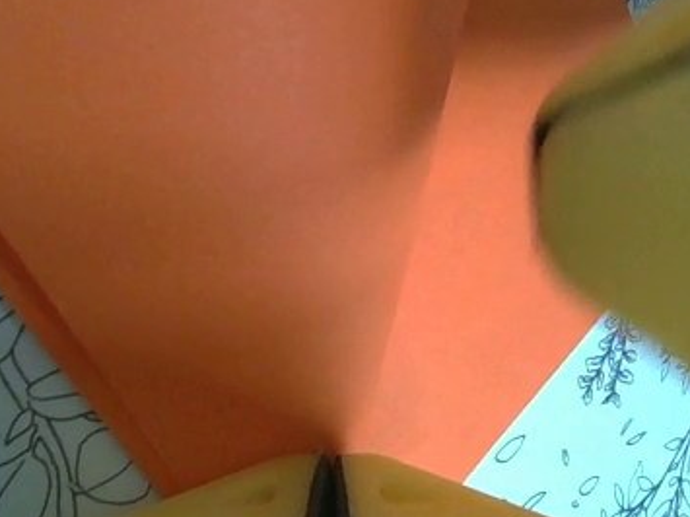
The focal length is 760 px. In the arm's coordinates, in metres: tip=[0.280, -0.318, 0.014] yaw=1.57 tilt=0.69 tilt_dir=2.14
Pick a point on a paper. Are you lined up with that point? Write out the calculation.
Paper: pixel (226, 94)
Spot straight below the gripper: (320, 482)
Error right in the picture ≈ -0.013 m
Error up in the picture ≈ 0.048 m
Picture right, in the arm's axes = (cos(yaw), sin(yaw)) = (cos(1.57), sin(1.57)) = (0.001, 1.000)
Picture up, in the arm's axes = (-sin(yaw), cos(yaw)) = (-1.000, 0.001)
Move = error right × picture right + error up × picture up = -0.013 × (0.001, 1.000) + 0.048 × (-1.000, 0.001) = (-0.048, -0.013) m
New position = tip + move = (0.280, -0.318) + (-0.048, -0.013) = (0.232, -0.331) m
Length of the move = √((-0.048)² + (-0.013)²) = 0.050 m
Lined up (within 0.02 m)? 0.050 ≥ 0.02, so no
